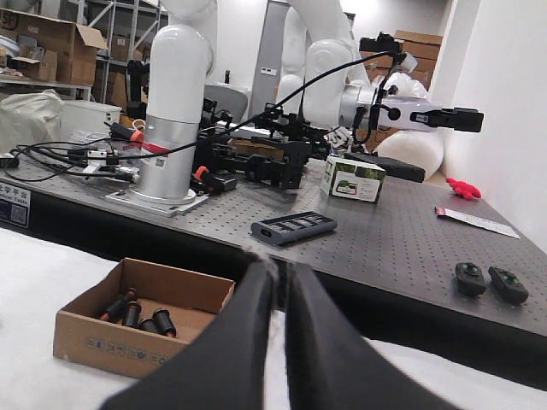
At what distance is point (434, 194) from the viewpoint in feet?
4.784

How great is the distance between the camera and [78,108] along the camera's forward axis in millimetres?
3292

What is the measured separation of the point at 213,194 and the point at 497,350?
1.903 feet

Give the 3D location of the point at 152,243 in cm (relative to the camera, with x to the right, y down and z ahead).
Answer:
(-20.3, 9.0, 67.4)

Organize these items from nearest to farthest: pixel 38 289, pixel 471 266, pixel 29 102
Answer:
pixel 38 289
pixel 471 266
pixel 29 102

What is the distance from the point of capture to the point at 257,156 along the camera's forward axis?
3.521 feet

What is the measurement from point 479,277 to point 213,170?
62.9 centimetres

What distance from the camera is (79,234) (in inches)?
27.80

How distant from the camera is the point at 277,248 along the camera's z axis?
0.662m

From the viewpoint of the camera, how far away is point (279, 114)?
4.820ft

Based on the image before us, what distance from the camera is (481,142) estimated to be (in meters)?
1.747

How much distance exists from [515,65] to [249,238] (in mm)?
1333

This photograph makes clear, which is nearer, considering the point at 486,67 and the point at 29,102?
the point at 486,67

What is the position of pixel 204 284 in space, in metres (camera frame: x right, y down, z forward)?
(-0.095, 0.126, 0.538)

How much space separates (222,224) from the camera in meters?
0.721

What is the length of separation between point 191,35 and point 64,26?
3222mm

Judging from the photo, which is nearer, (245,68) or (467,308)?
(467,308)

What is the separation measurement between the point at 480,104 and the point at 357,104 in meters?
1.413

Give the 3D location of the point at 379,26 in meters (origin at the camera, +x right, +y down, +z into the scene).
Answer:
(1.323, -2.090, 5.466)

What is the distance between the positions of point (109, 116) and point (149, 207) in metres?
2.906

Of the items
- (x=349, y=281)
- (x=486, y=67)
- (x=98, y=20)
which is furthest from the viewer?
(x=98, y=20)

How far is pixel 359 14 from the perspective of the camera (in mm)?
5434

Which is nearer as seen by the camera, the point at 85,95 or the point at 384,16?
the point at 85,95
